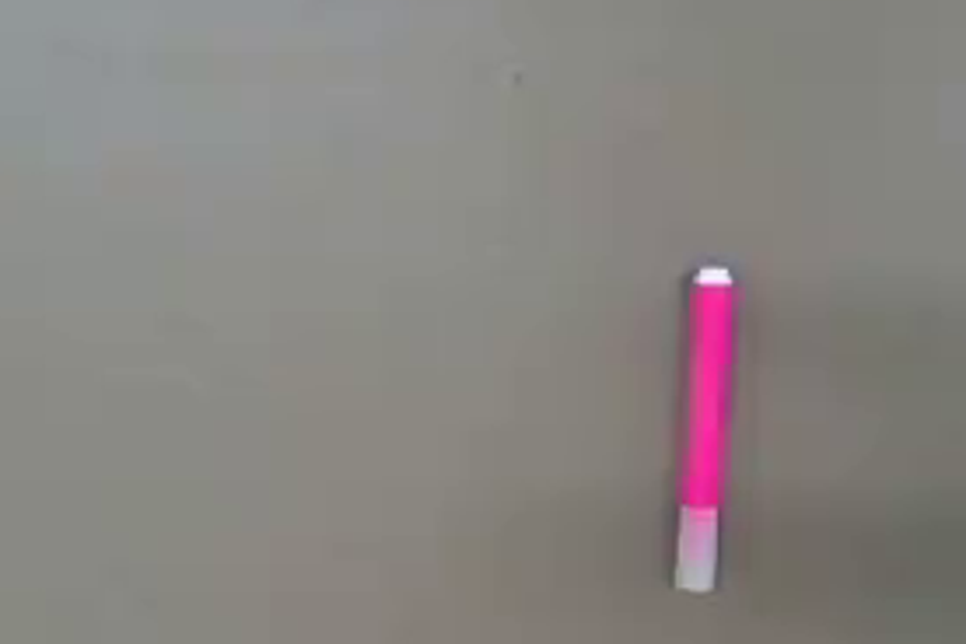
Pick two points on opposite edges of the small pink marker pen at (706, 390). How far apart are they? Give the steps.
Real size ≈ 13.3 cm
Edge pixels: (697, 593), (713, 268)
Size in the image = √((713 - 697)² + (593 - 268)²) = 325 px
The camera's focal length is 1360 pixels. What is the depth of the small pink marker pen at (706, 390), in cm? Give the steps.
Distance from the camera = focal length × real size / size in the image = 1360 × 13.3 / 325 = 55.7 cm
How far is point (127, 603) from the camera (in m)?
0.58
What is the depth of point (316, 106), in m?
0.54
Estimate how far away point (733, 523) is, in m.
0.56
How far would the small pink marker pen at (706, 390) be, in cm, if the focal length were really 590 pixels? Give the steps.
Distance from the camera = focal length × real size / size in the image = 590 × 13.3 / 325 = 24.1 cm
